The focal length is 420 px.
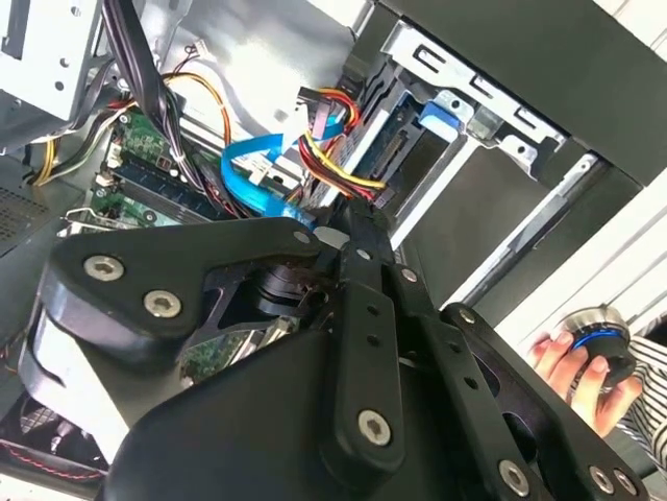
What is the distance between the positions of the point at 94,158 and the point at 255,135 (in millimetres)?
137

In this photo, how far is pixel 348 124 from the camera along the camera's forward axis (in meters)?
0.238

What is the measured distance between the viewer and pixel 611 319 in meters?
0.410

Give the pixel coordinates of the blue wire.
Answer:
(247,190)

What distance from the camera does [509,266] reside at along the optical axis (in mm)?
192

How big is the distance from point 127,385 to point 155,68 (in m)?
0.187

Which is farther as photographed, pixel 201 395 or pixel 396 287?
pixel 396 287

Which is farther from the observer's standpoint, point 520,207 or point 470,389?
point 520,207

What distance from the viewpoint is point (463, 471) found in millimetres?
68

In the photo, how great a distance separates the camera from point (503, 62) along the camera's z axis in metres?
0.145

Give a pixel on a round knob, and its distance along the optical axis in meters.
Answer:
(599,346), 0.397 meters

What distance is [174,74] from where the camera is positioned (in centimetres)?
29.1

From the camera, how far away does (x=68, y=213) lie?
1.090ft

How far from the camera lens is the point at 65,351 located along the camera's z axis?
0.066 m

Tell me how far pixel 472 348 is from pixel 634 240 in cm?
36.6

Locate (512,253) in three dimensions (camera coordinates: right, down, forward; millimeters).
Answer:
(84, 2, 192)

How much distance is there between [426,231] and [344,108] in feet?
0.432

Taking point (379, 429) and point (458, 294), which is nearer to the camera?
point (379, 429)

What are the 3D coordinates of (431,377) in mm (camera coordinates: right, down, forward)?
(22, 28, 88)
